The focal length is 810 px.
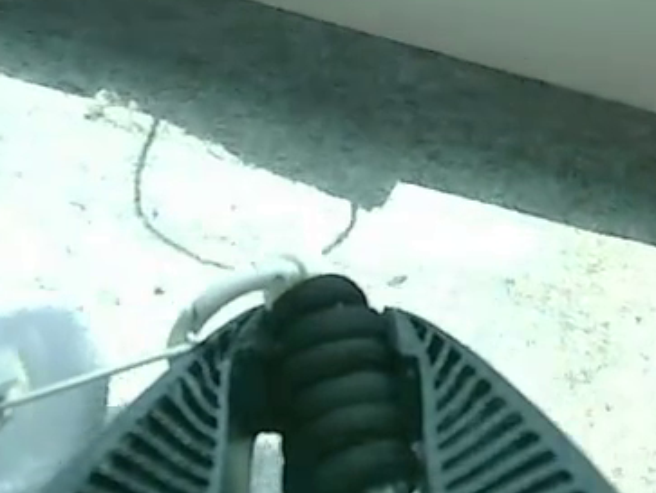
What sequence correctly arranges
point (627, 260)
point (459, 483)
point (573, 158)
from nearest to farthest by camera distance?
1. point (459, 483)
2. point (627, 260)
3. point (573, 158)

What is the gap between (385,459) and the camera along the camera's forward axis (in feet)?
0.349

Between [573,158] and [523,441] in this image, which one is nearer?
[523,441]

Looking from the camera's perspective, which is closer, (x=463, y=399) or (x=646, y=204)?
(x=463, y=399)

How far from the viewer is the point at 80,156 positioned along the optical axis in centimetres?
33.0

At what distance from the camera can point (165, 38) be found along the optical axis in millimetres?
385

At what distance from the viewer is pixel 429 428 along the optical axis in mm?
102

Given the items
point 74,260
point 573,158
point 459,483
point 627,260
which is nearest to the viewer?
point 459,483

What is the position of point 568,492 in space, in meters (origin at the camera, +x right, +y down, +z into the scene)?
(0.025, 0.026, 0.086)

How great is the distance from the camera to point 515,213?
1.150ft

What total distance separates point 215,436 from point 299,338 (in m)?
0.023

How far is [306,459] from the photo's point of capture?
0.111 metres

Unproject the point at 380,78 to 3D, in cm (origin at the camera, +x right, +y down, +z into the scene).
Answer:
(2.5, -8.2, 39.4)

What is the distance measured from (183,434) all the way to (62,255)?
0.696ft

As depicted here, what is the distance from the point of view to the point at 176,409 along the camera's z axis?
0.105 m

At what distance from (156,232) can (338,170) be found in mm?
82

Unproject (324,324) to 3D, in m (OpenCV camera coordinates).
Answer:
(0.000, 0.011, 0.121)

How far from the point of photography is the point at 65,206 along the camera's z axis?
12.30 inches

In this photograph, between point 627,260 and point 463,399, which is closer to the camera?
point 463,399

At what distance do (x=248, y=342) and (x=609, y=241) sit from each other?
26.7 cm

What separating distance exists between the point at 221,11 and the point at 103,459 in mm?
342

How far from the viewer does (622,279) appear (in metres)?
0.337

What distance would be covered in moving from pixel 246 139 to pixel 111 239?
7.6 cm
